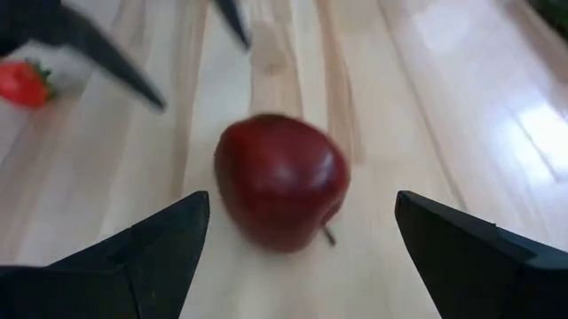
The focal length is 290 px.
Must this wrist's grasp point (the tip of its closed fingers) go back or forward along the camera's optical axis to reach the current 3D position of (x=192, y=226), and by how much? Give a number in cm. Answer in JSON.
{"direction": "back", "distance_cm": 2.0}

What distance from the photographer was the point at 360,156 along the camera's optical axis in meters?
0.21

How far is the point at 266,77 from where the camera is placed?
252 mm

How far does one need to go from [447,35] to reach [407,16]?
46 millimetres

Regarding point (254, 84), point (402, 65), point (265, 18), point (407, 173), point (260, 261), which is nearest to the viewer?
point (260, 261)

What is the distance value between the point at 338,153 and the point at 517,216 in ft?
0.48

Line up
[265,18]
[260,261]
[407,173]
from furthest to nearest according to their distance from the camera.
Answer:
[265,18], [407,173], [260,261]

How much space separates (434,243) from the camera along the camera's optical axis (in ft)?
0.28

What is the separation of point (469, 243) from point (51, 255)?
0.21 m

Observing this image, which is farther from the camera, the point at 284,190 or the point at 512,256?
the point at 284,190

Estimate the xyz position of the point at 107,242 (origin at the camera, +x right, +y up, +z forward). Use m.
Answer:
(-0.041, -0.020, 0.067)

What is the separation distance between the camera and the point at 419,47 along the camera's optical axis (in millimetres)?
283

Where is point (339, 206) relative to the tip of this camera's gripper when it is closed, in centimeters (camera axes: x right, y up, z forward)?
(2.0, -0.8, 4.5)

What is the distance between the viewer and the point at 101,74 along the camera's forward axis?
0.24 meters

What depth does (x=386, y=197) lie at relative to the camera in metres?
0.20

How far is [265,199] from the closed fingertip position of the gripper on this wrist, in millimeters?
30

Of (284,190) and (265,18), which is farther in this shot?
(265,18)

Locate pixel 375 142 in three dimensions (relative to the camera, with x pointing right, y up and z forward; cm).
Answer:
(7.1, 1.2, 22.1)

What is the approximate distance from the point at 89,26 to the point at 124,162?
0.308 feet

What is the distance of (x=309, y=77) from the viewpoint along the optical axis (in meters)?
0.25

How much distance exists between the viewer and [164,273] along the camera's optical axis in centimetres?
7.3

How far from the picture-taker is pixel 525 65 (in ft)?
0.91

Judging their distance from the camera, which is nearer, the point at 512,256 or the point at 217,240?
the point at 512,256

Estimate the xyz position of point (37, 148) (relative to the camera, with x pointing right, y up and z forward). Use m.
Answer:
(-0.175, 0.007, 0.204)

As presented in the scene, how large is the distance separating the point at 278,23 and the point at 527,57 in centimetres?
25.1

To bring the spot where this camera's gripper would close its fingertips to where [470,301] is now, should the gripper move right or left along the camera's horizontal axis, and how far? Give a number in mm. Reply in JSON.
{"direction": "right", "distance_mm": 37}

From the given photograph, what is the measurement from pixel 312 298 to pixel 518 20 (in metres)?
0.37
